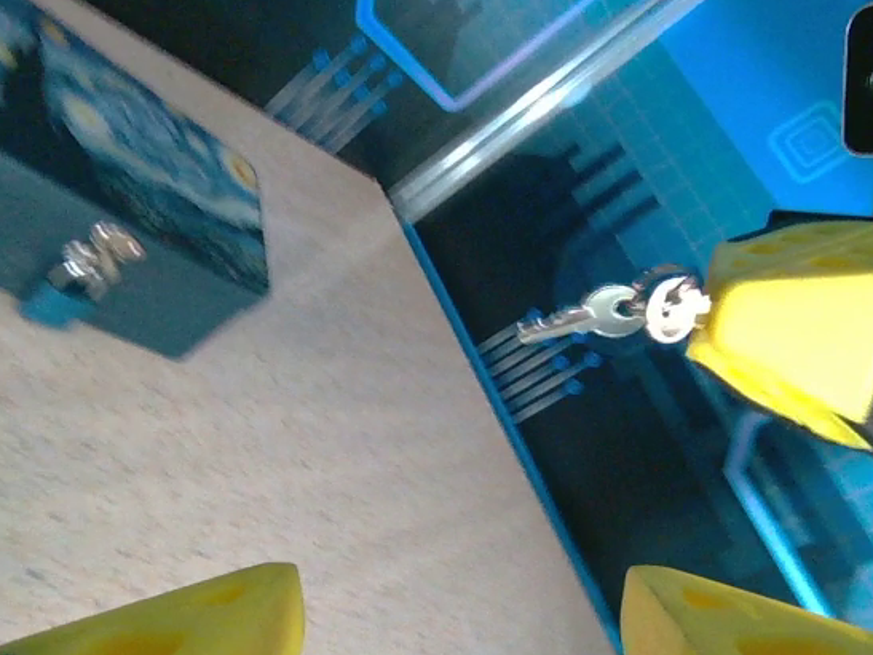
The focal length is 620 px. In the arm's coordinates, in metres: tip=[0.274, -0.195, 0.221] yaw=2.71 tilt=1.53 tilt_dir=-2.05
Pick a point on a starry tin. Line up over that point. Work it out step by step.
Starry tin: pixel (120, 163)
Where the gripper would land: below the picture
Gap right in the picture ≈ -0.111 m
Gap up in the picture ≈ 0.249 m
Picture right, in the arm's axes = (cos(yaw), sin(yaw)) = (cos(2.71), sin(2.71)) = (-0.908, 0.418)
Picture up, in the arm's axes = (-sin(yaw), cos(yaw)) = (-0.418, -0.908)
Move = gap right × picture right + gap up × picture up = -0.111 × (-0.908, 0.418) + 0.249 × (-0.418, -0.908) = (-0.003, -0.272) m
New position = tip + move = (0.274, -0.195) + (-0.003, -0.272) = (0.271, -0.467) m
Distance to move = √((-0.003)² + (-0.272)²) = 0.272 m
Lined up before moving (within 0.02 m)? 0.272 ≥ 0.02, so no
